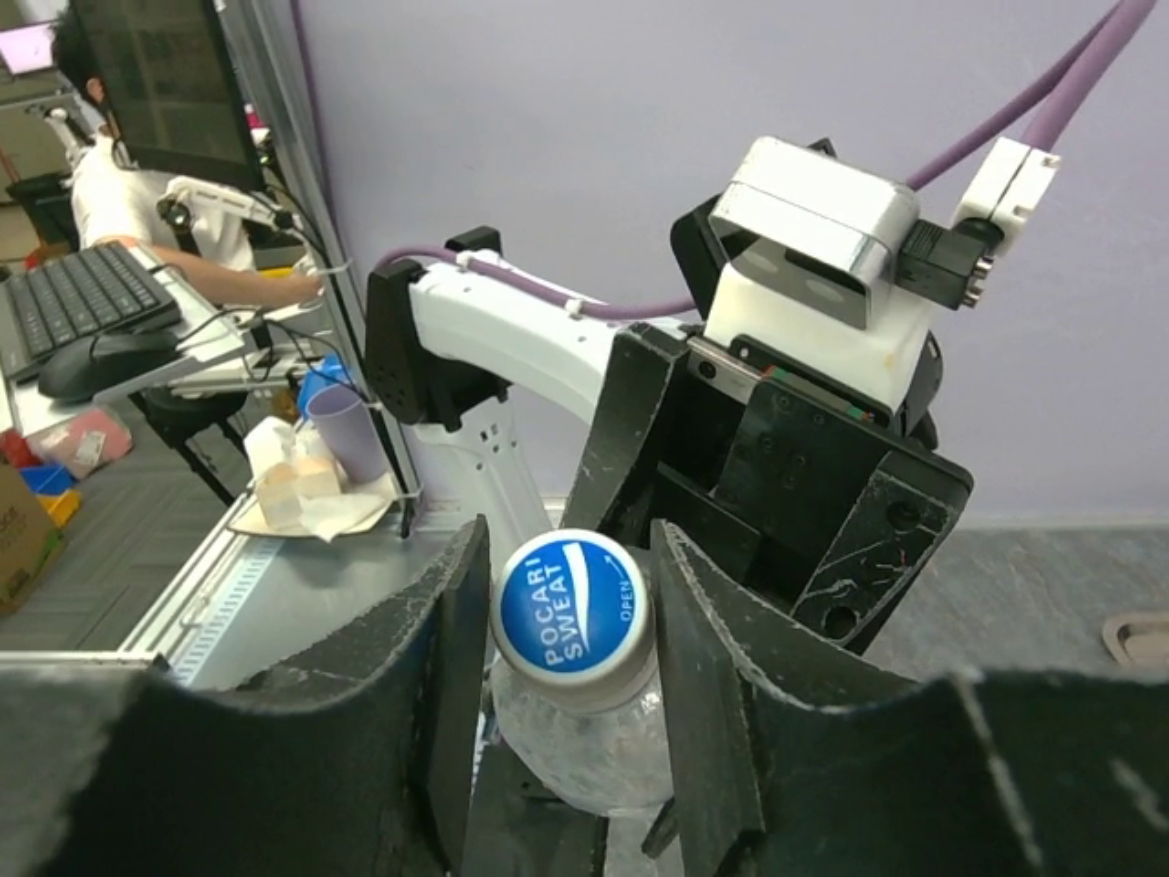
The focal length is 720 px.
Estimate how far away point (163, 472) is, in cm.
269.3
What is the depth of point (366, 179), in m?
0.737
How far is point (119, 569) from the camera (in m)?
2.254
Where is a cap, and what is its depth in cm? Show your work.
Location: (570, 594)
Endpoints: (573, 530), (573, 711)
Apparent span = 711 − 530 = 181 px
True span ≈ 3.3 cm
Depth = focal length × true span ÷ apparent span = 720 × 3.3 ÷ 181 = 13.1 cm
